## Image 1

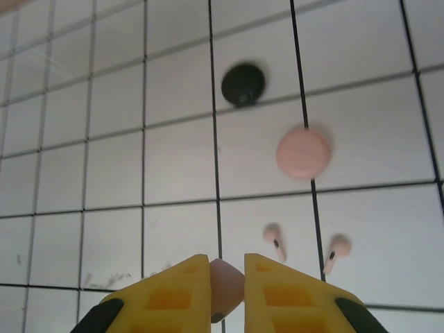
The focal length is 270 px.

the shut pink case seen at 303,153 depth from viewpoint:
252 millimeters.
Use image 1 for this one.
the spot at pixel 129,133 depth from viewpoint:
362 millimeters.
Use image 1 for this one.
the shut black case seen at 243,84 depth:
289 millimeters.
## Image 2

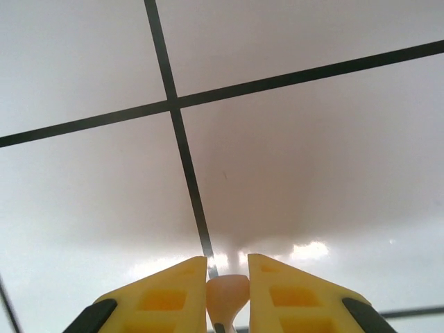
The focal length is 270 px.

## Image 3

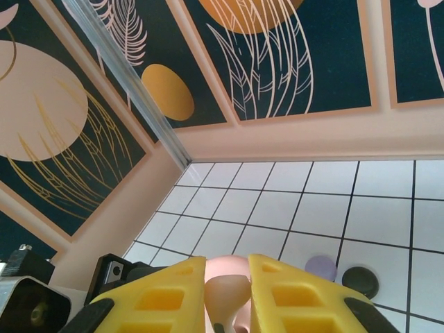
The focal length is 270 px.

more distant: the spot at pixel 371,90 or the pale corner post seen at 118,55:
The pale corner post seen at 118,55.
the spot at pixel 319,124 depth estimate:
614 millimeters.
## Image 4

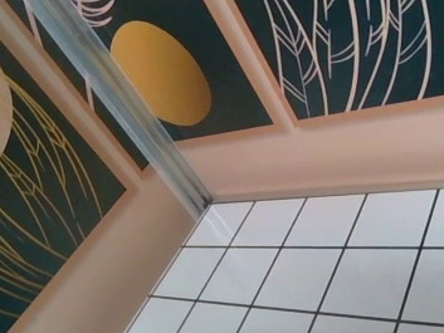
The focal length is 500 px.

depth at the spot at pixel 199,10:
658 millimeters.
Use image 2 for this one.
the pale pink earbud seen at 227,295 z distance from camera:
93 millimeters.
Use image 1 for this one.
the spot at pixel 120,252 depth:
336 millimeters.
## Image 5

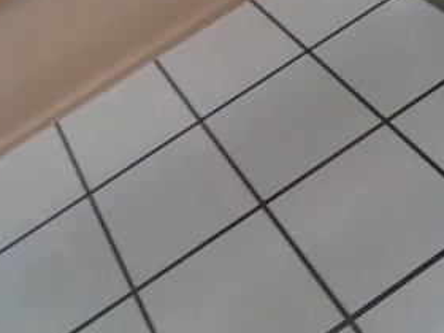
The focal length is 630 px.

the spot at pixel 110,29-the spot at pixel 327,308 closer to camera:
The spot at pixel 327,308.
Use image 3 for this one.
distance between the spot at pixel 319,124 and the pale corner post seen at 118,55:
552 millimeters.
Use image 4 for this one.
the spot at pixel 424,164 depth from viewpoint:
635 millimeters.
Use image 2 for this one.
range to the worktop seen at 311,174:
101 millimeters.
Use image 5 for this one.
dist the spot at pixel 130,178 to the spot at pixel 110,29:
152 millimeters.
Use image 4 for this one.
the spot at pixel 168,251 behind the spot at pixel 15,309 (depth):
148 millimeters.
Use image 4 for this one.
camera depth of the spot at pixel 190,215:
929 millimeters.
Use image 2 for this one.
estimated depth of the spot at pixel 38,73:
100 millimeters.
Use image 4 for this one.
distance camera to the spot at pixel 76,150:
783 millimeters.
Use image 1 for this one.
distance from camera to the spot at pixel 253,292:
66 millimeters.
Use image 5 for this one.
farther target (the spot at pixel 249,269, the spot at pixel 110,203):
The spot at pixel 110,203.
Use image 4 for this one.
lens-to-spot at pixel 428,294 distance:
492 millimeters.
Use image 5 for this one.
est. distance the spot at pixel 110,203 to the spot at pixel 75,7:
175 millimeters.
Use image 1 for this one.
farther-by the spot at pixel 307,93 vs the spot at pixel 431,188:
54 millimeters.
